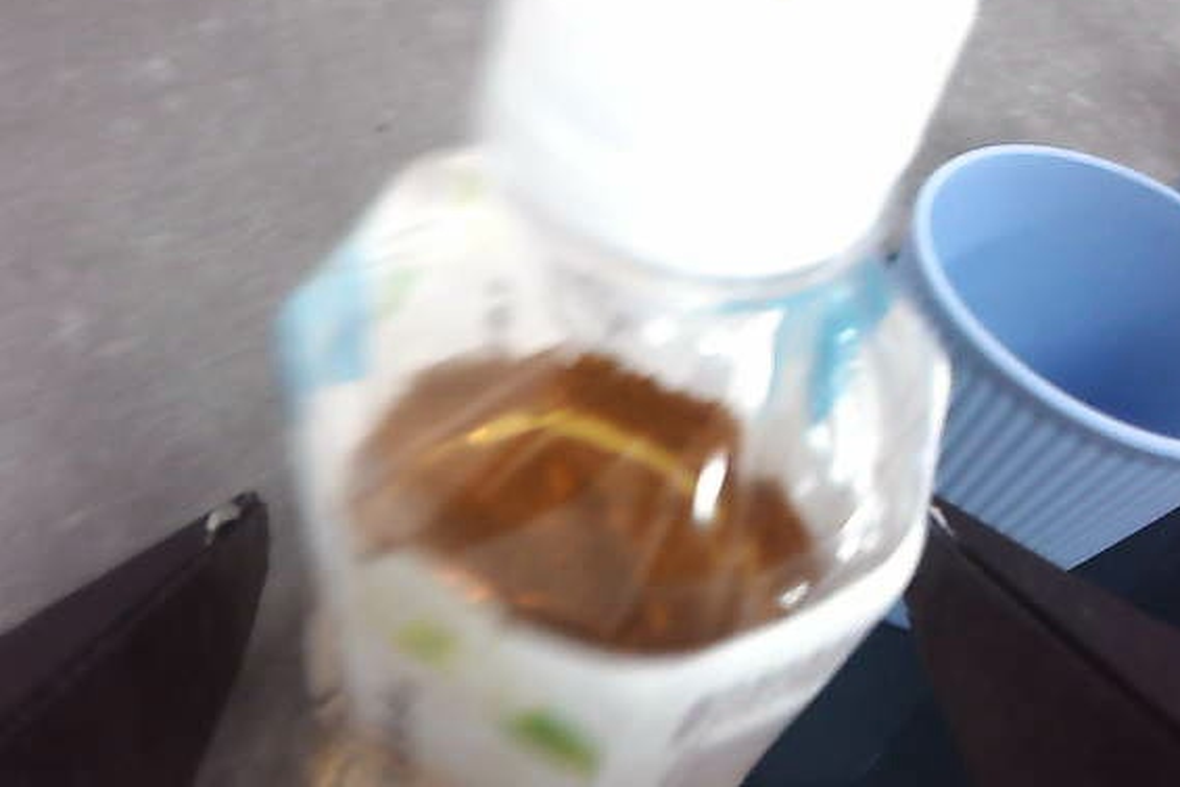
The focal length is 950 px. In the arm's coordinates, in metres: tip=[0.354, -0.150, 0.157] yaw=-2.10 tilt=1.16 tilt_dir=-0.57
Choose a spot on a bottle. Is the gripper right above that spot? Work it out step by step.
Bottle: pixel (617, 472)
Where the gripper would land: (589, 516)
Offset right in the picture: about -0.002 m
Offset up in the picture: about -0.022 m, ignoring height (the point only appears above the landing spot because of the viewpoint)
Picture right, in the arm's axes = (cos(yaw), sin(yaw)) = (cos(-2.10), sin(-2.10)) = (-0.505, -0.863)
Picture up, in the arm's axes = (-sin(yaw), cos(yaw)) = (0.863, -0.505)
Move = offset right * picture right + offset up * picture up = -0.002 * (-0.505, -0.863) + (-0.022) * (0.863, -0.505) = (-0.018, 0.013) m
Target = tip + move = (0.354, -0.150) + (-0.018, 0.013) = (0.336, -0.137) m
Distance to move = sqrt((-0.018)^2 + 0.013^2) = 0.022 m
Lined up (within 0.02 m)? 0.022 >= 0.02, so no
